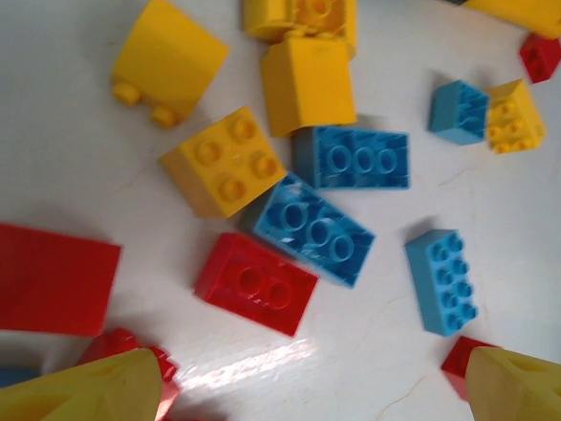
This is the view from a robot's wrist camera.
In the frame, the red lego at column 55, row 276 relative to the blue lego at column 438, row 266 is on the left.
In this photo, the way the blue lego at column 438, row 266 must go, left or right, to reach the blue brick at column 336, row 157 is left.
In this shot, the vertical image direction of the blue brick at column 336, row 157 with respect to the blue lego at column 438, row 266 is up.
